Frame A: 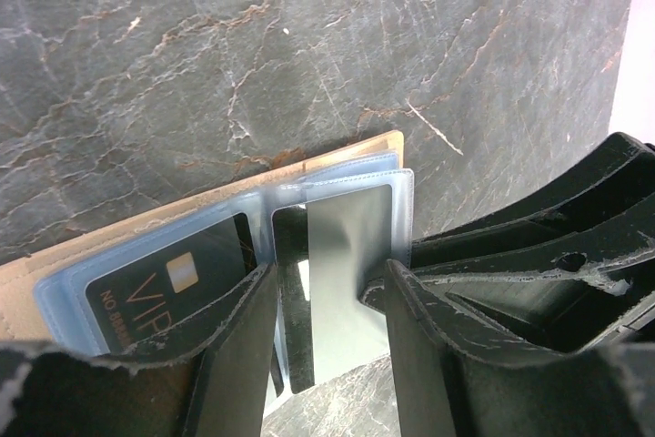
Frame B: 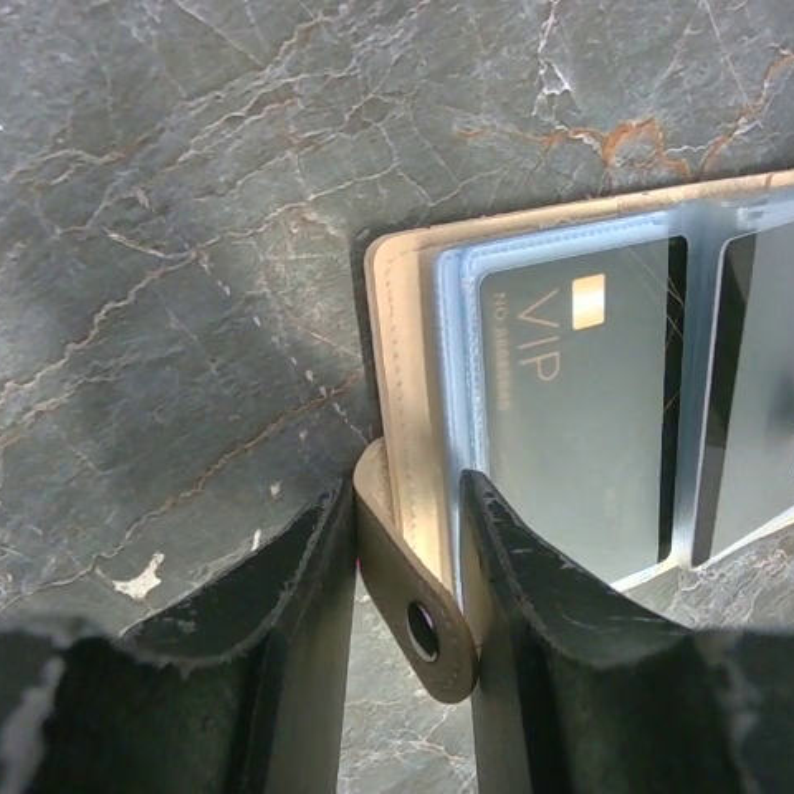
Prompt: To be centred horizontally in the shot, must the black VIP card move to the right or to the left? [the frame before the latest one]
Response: right

